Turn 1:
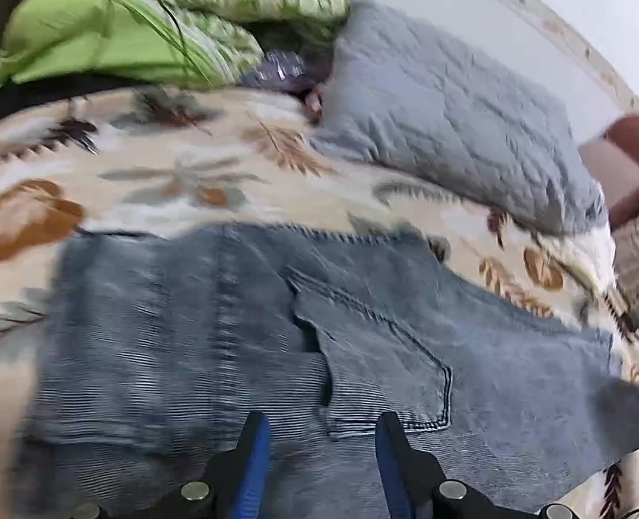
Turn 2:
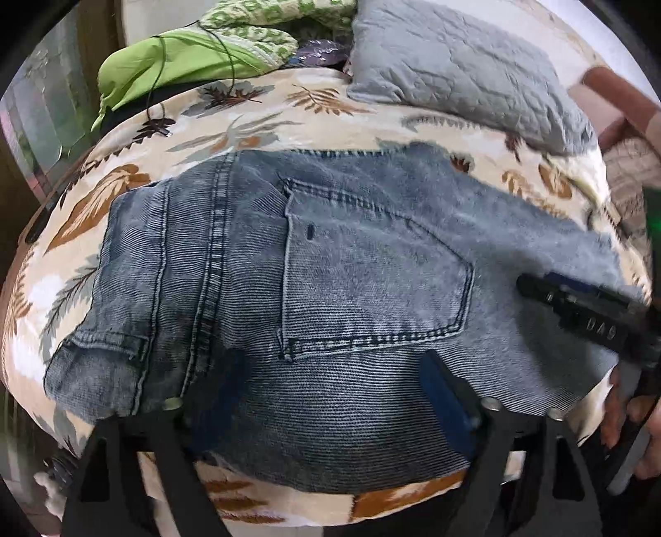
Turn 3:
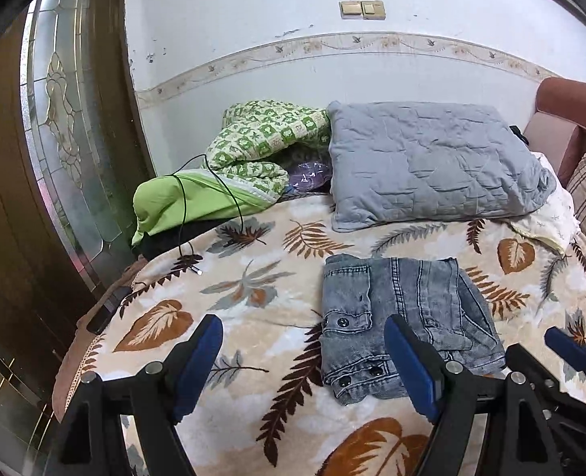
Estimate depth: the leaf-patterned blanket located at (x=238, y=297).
Approximately 0.418 m.

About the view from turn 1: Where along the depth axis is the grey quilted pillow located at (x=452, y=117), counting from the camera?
It's 0.562 m away.

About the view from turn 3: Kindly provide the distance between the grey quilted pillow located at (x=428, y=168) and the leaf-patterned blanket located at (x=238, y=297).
It's about 0.491 m.

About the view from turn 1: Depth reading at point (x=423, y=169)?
It's roughly 0.591 m from the lens.

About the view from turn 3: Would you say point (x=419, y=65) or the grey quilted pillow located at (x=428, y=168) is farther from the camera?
Point (x=419, y=65) is farther.

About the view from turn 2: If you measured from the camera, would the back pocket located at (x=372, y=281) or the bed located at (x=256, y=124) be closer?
Going with the back pocket.

